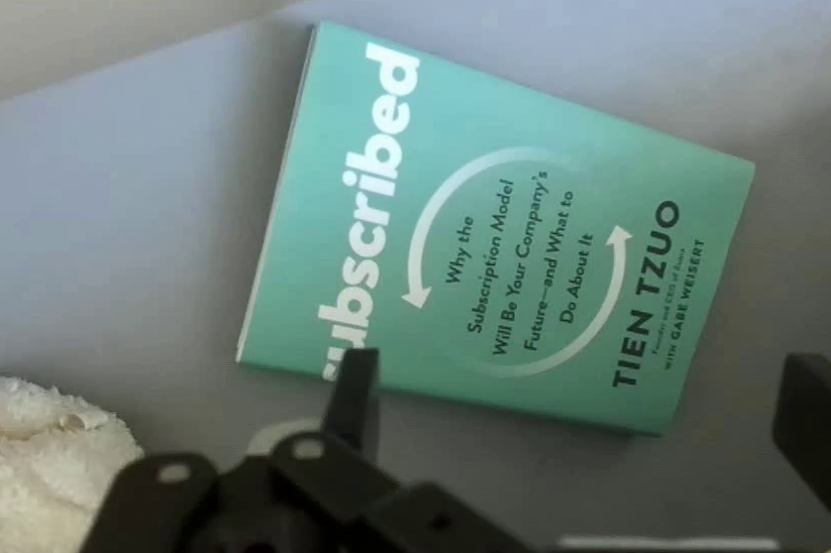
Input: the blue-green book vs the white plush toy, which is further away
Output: blue-green book
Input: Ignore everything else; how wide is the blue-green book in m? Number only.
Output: 0.158
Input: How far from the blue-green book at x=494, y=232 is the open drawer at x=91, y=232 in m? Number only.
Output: 0.186
